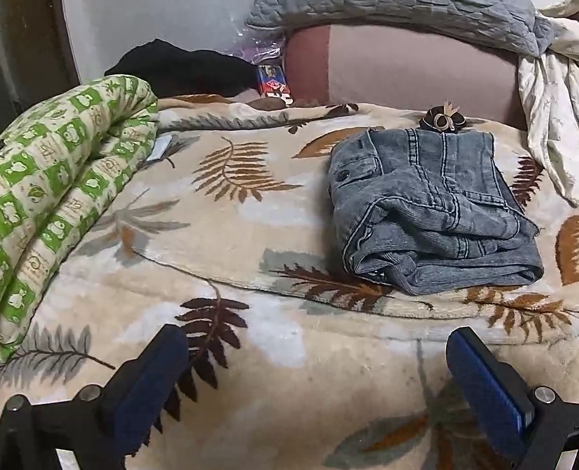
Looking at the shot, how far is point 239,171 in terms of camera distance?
1.365 ft

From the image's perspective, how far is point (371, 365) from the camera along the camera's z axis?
8.23 inches

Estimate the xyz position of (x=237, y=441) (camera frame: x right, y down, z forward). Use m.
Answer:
(-0.037, 0.137, 0.172)

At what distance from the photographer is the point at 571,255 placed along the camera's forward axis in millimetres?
262

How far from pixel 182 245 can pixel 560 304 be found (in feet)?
1.259

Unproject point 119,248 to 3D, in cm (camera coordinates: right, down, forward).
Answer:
(-19.0, 1.5, 31.0)

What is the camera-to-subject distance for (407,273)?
0.258 metres

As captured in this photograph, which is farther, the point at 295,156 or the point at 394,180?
the point at 295,156

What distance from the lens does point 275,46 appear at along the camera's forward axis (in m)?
0.595

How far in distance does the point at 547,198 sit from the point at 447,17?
0.393 metres

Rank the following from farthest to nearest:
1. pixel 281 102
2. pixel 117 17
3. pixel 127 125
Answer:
pixel 117 17
pixel 281 102
pixel 127 125

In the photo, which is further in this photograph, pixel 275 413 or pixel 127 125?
pixel 127 125

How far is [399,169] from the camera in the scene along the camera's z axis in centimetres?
29.1

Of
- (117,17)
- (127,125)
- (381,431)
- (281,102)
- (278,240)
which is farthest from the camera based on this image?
(117,17)

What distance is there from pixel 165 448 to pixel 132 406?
14.4cm

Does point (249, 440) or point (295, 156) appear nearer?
point (249, 440)

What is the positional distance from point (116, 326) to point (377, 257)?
23.4cm

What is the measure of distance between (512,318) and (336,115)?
43.3cm

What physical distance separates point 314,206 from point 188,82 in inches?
17.11

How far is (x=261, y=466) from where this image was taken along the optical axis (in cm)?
15.9

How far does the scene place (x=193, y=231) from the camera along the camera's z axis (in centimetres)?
33.0

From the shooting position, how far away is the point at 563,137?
1.227ft

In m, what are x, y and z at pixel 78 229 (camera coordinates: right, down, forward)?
(-0.261, -0.006, 0.319)
